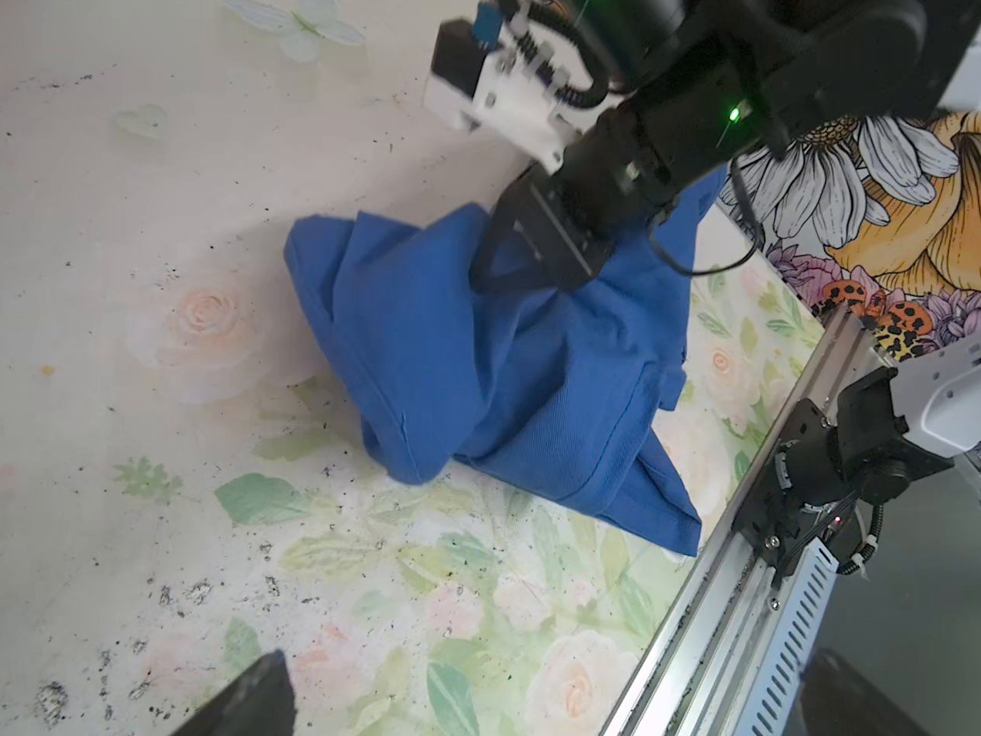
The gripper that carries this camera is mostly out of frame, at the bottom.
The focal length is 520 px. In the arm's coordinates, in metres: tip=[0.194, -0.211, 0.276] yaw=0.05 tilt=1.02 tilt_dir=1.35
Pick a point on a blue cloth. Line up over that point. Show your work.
Blue cloth: pixel (520, 379)
Where the gripper would land: (365, 692)
Error right in the image ~ 0.060 m
Error up in the image ~ 0.170 m
Image right, in the arm's axes = (cos(yaw), sin(yaw)) = (cos(0.05), sin(0.05)) = (0.999, 0.050)
Image up, in the arm's axes = (-sin(yaw), cos(yaw)) = (-0.050, 0.999)
Move = error right * image right + error up * image up = 0.060 * (0.999, 0.050) + 0.170 * (-0.050, 0.999) = (0.051, 0.173) m
Goal = tip + move = (0.194, -0.211) + (0.051, 0.173) = (0.245, -0.038) m
Length of the move = sqrt(0.051**2 + 0.173**2) = 0.180 m
Lined up before moving (within 0.02 m)? 0.180 >= 0.02, so no
